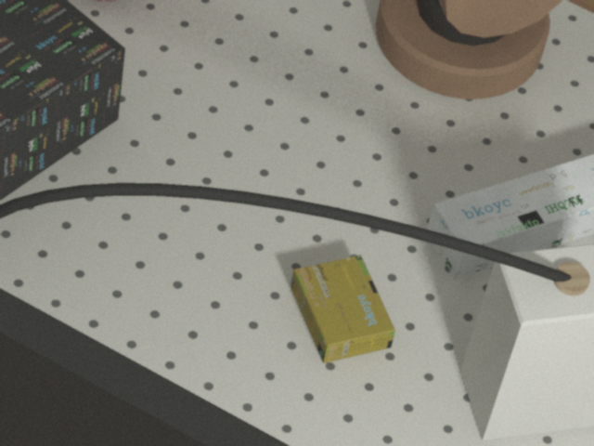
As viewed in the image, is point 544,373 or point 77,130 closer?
point 544,373

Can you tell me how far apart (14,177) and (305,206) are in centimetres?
34.0

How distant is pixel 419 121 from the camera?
1.868 m

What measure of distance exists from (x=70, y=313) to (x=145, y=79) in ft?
0.757

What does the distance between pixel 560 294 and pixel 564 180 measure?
21.8 cm

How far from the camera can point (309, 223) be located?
1793 mm

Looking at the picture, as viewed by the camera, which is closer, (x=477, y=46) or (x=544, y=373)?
(x=544, y=373)

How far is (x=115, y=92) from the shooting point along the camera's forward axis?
5.903 ft

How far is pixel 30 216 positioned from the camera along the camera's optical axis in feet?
5.788

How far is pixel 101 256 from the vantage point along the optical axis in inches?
68.89

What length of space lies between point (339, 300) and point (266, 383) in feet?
0.264

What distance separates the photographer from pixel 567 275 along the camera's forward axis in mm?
1602

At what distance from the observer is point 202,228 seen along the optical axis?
1.778 meters

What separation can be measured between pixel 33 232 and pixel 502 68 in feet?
1.274

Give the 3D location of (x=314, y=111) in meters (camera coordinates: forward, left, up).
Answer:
(1.861, -0.013, 0.085)

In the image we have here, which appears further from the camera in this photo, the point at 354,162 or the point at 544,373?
the point at 354,162

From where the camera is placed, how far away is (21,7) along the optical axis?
5.834 feet

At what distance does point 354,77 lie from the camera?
6.193ft

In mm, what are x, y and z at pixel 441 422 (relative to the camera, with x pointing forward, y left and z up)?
(1698, -101, -140)

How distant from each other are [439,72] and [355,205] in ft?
0.442

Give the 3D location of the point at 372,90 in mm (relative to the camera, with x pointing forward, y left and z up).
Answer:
(1882, -59, 103)
